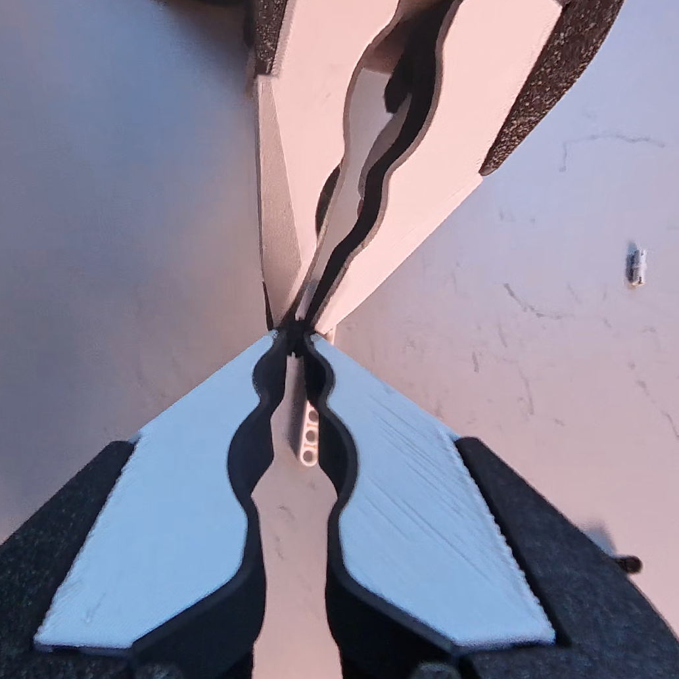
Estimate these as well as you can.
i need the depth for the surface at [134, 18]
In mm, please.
It's about 238 mm away.

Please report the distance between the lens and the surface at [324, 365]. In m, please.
The camera is 0.121 m from the surface at [324, 365].

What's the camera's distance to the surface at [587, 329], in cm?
Somewhere near 25.2 cm.

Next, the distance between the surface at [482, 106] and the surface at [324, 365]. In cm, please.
It comes to 7.8 cm.

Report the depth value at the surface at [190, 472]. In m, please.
Looks like 0.085 m.

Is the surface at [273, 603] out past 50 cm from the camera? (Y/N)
N

